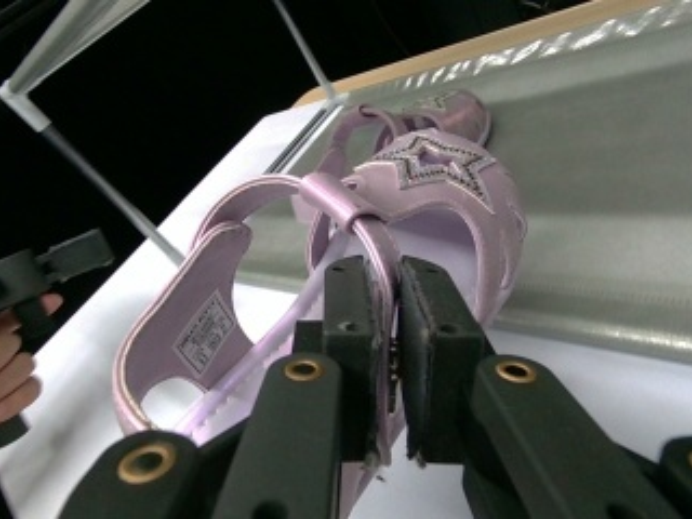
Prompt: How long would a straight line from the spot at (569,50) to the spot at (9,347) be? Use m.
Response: Best guess: 0.435 m.

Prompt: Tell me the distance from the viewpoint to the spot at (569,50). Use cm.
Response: It's roughly 34.2 cm from the lens.

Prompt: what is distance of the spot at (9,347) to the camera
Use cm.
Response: I'd say 29.6 cm.

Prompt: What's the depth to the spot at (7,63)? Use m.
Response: It's about 0.927 m away.

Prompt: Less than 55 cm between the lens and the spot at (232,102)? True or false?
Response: False.

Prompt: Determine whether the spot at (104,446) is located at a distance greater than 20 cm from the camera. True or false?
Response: True.

